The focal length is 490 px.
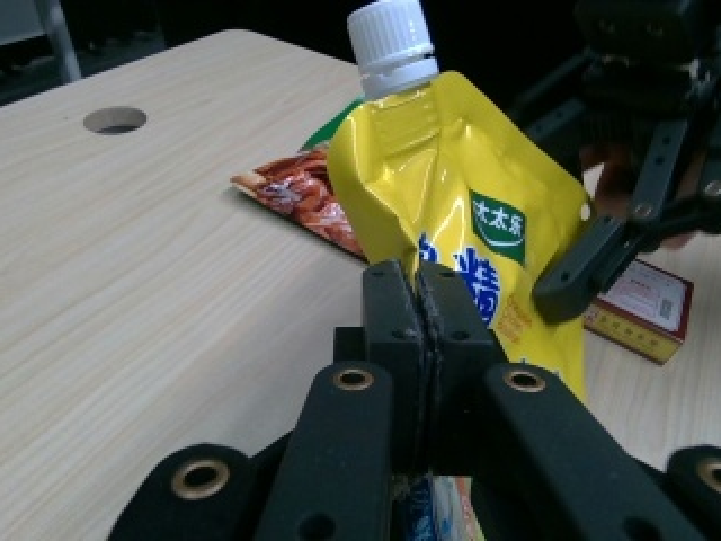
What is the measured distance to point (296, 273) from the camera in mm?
303

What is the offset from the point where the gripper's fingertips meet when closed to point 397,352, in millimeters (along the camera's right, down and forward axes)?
(-5, 6, -34)

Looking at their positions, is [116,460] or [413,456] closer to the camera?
[413,456]

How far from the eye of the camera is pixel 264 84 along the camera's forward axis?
0.49m

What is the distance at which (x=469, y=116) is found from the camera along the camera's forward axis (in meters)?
0.16

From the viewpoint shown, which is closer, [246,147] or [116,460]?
[116,460]

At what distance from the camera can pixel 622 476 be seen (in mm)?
53

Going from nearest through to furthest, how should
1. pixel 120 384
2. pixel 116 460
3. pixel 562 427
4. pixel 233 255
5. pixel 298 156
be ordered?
pixel 562 427 < pixel 116 460 < pixel 120 384 < pixel 233 255 < pixel 298 156

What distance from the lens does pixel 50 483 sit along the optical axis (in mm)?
204

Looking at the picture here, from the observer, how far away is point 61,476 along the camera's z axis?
8.11 inches

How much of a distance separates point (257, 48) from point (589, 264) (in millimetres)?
491

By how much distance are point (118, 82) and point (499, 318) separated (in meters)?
0.46

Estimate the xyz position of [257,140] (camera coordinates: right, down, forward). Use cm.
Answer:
(-8.6, -10.9, 41.1)

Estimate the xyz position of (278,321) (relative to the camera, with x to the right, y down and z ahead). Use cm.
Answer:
(-4.6, 2.8, 27.5)

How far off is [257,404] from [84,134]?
29.2cm

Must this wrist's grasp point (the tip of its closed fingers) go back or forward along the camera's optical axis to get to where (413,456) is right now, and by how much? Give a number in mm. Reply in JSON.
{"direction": "back", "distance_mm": 30}

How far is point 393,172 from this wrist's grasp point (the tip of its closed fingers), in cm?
4.3

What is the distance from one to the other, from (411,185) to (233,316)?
0.17 m

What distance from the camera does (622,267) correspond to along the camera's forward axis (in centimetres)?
18.0

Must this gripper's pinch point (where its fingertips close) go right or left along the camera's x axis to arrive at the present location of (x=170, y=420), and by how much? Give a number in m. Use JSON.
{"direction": "left", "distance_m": 0.099}

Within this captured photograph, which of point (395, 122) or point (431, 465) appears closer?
point (431, 465)

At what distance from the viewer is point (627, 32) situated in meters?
0.18

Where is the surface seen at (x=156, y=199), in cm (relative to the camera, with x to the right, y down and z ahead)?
(-14.3, -5.0, 34.3)

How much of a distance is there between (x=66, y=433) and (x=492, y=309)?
0.648 feet

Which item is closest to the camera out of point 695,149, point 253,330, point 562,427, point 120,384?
point 562,427

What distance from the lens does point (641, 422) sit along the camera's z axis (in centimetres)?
25.0

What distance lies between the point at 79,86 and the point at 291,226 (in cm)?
27.9
